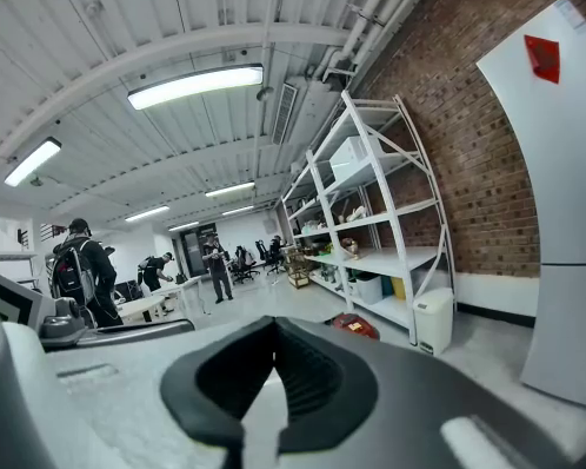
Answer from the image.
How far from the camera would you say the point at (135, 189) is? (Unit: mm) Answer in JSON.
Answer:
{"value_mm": 2859}
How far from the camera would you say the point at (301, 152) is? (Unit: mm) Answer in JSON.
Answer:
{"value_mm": 3953}
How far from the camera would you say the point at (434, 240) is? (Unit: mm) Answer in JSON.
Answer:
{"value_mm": 1459}
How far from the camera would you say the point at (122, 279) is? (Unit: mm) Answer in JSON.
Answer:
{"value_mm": 3907}
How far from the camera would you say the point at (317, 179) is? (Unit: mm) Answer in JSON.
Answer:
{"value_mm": 2045}
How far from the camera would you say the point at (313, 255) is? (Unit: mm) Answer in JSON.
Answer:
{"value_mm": 3076}
